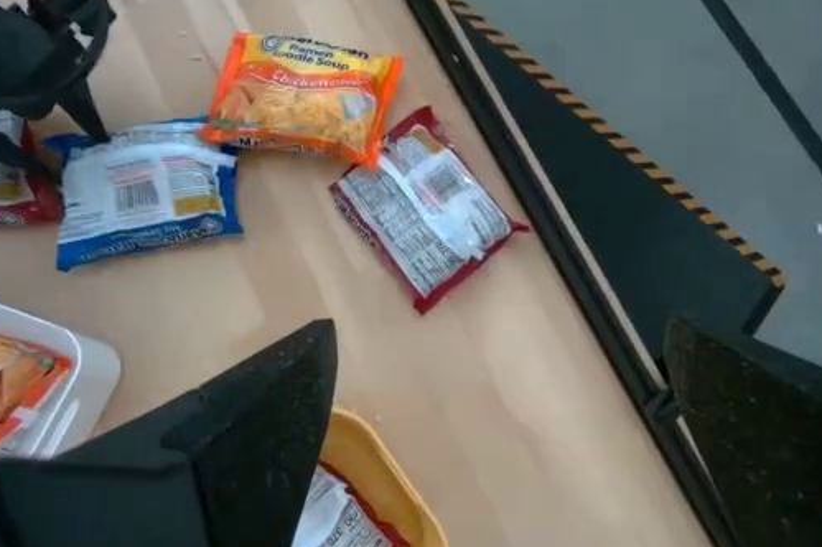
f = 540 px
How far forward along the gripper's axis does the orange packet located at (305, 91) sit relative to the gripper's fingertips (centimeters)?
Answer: about 35.9 centimeters
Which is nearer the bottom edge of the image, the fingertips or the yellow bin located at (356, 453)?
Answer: the yellow bin located at (356, 453)
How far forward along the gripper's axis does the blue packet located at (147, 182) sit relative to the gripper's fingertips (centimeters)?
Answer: about 30.7 centimeters
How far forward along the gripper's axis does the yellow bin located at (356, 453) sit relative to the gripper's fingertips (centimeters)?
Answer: about 20.2 centimeters
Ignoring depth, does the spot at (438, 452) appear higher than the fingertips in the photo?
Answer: no
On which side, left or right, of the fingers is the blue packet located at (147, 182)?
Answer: left
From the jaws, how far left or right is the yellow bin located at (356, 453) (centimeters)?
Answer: left by 7.4 centimeters
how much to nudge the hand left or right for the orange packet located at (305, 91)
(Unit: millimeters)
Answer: left by 127 millimeters
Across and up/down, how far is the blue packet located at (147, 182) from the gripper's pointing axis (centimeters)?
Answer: left by 24.1 centimeters / down by 3.6 centimeters
